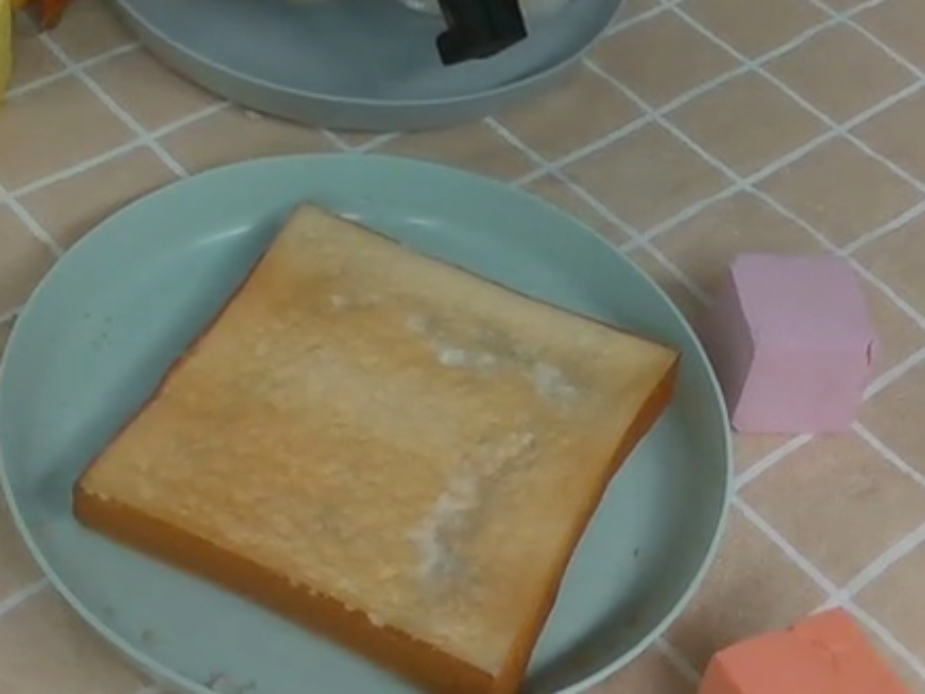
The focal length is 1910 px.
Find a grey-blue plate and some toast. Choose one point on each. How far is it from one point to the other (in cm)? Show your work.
Grey-blue plate: pixel (334, 66), depth: about 61.9 cm
Toast: pixel (363, 465), depth: about 47.3 cm
Gap in the image plane: about 10.1 cm
Depth gap = 61.9 - 47.3 = 14.6 cm
Total distance = sqrt(gap in the image plane^2 + depth gap^2) = sqrt(10.1^2 + 14.6^2) = 17.8 cm
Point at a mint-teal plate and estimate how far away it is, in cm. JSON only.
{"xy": [136, 289], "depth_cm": 52.8}
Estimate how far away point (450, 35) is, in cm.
58.6
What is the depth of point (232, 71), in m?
0.59
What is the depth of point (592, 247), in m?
0.55
